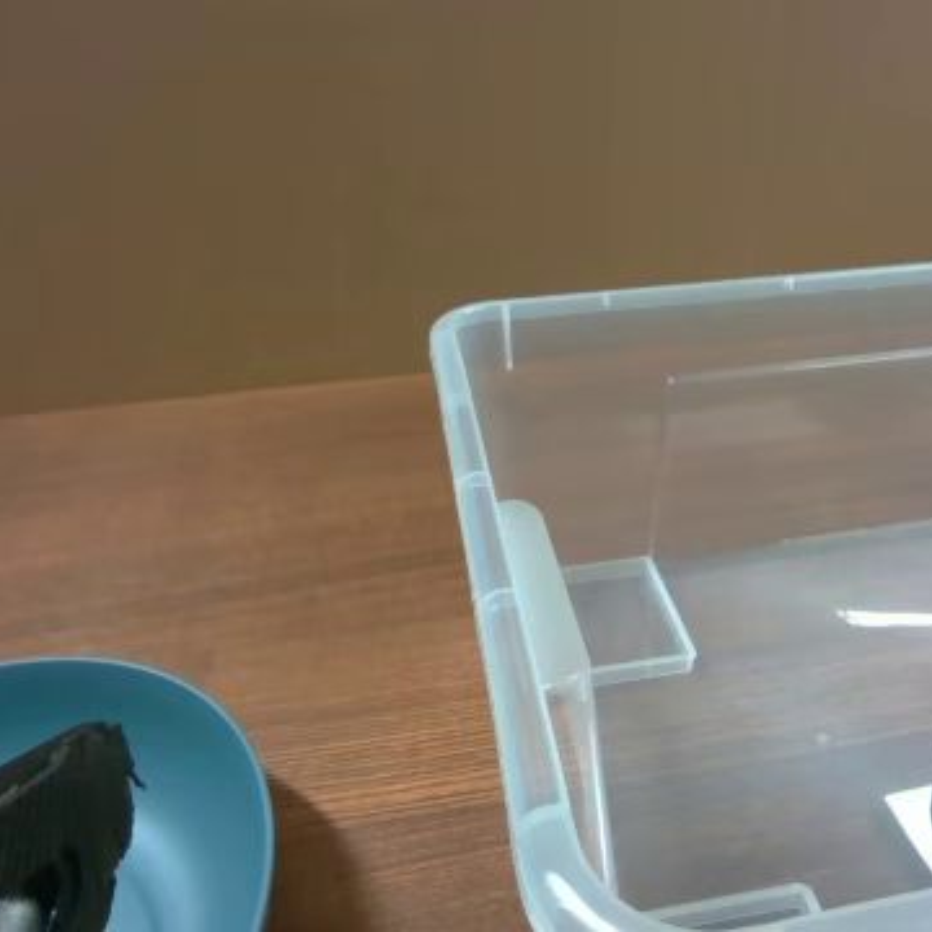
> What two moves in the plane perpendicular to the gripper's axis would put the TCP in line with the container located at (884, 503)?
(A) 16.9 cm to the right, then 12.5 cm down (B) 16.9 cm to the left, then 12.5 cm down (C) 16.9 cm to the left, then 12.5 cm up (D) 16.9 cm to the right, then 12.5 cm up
A
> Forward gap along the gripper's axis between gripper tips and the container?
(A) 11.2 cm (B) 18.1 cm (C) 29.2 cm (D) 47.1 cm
C
